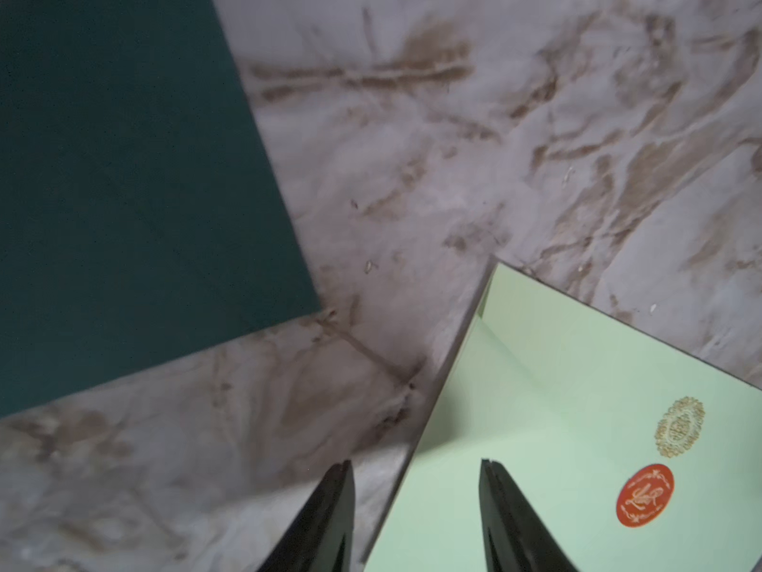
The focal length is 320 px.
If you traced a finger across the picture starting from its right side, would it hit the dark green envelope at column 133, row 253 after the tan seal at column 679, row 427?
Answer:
yes
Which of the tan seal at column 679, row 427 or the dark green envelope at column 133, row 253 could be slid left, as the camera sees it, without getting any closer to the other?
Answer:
the dark green envelope
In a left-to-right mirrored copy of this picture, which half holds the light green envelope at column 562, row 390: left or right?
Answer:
left
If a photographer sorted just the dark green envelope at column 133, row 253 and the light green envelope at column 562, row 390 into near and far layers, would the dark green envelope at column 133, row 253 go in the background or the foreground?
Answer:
the foreground
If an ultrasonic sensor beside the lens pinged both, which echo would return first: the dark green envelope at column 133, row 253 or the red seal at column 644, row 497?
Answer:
the dark green envelope
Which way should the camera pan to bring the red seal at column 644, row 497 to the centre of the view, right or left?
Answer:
right
